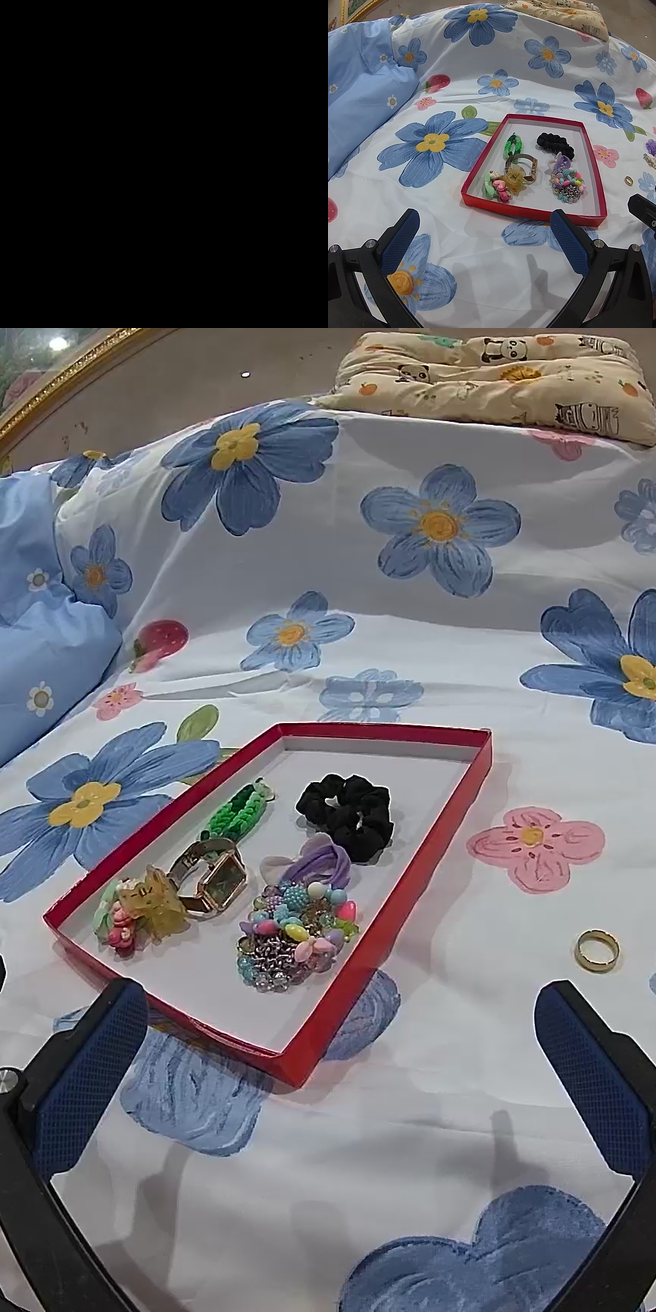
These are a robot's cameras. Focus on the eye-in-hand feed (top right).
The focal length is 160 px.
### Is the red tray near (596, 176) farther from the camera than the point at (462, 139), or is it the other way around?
The point at (462, 139) is deeper.

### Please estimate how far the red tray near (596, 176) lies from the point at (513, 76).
About 0.45 meters.

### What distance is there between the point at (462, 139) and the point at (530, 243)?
Straight line: 0.26 meters.

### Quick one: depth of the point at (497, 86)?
About 0.49 meters from the camera.

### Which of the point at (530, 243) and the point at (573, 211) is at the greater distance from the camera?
Farther: the point at (573, 211)

